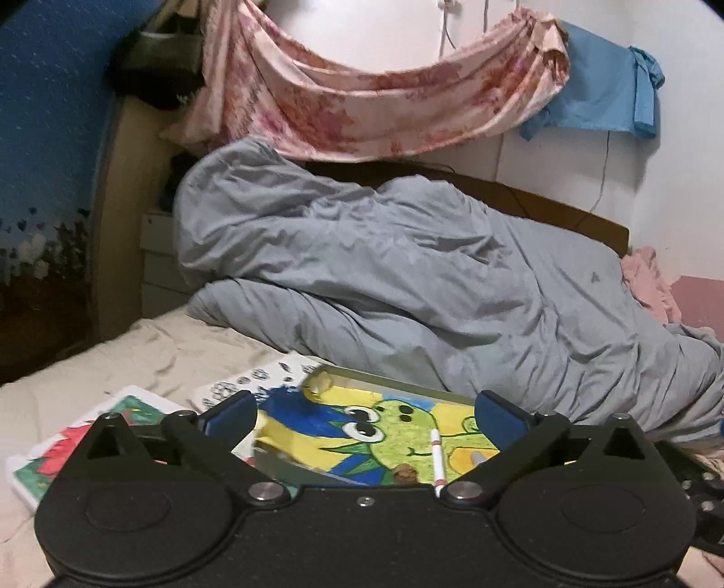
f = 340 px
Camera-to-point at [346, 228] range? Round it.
0.67 metres
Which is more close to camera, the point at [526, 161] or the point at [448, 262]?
the point at [448, 262]
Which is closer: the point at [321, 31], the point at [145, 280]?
the point at [145, 280]
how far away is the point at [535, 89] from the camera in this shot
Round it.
1.03 metres
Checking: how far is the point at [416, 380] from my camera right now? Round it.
0.54 metres
